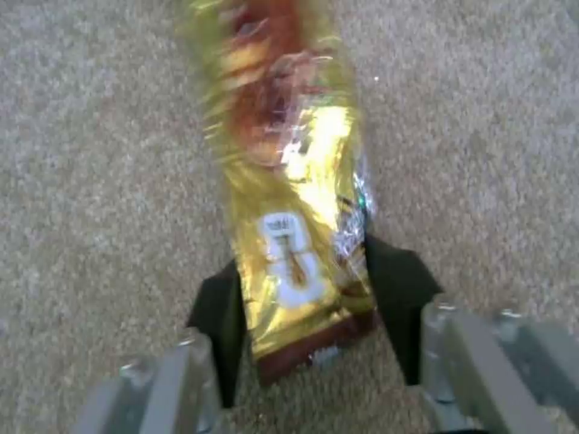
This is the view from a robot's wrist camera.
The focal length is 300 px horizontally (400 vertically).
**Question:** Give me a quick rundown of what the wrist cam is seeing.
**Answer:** A shiny gold wrapper with dark red and white markings is between two dark gripper fingertips. Behind it is a plain, speckled grey-brown surface. The image is a bit blurry, especially toward the top of the wrapper.

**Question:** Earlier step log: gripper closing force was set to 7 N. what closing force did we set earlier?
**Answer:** 7 N

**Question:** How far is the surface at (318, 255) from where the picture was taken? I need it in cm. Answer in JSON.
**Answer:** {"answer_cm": 9.4}

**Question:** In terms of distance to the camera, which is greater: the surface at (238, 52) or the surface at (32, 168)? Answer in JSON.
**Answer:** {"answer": "surface at (32, 168)"}

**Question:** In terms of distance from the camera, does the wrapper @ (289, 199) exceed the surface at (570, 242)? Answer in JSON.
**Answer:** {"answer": false}

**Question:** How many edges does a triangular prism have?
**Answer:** A triangular prism has nine edges.

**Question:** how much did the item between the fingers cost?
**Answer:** Can't tell from the photo.

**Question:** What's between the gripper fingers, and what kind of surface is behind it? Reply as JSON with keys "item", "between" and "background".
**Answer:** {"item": "shiny gold wrapper", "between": "gripper fingertips", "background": "speckled grey-brown surface"}

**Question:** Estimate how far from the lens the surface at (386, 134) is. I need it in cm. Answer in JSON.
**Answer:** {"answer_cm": 13.7}

